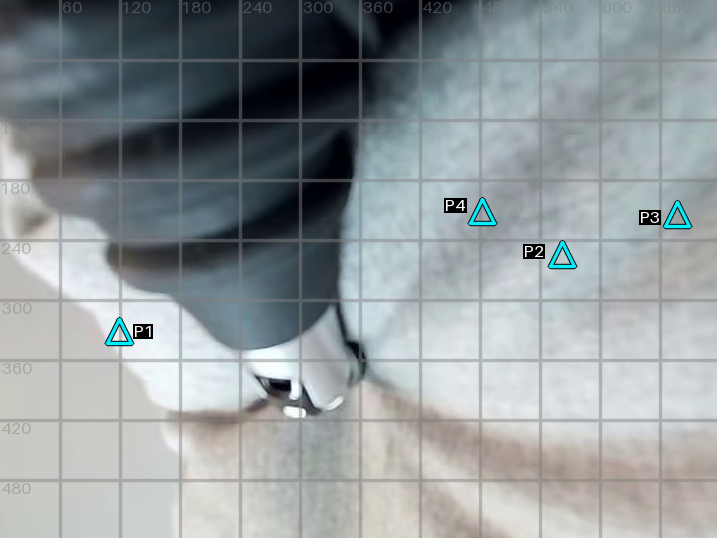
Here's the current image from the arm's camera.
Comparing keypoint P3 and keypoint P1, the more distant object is keypoint P1.
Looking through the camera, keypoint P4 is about 7.0 cm away.
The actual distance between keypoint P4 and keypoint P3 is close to 2.9 cm.
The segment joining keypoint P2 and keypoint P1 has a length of 9.9 cm.
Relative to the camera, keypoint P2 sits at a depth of 6.8 cm.
